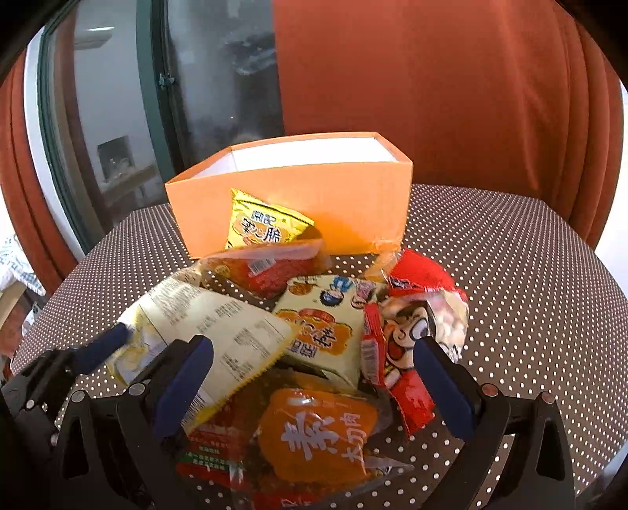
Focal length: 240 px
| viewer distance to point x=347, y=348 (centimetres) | 14.8 |
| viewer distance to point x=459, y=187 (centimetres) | 40.6 |
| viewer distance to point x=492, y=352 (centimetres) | 16.3 |
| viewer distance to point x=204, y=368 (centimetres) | 9.1 |
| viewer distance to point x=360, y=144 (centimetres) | 32.5 |
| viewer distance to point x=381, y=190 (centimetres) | 20.5 |
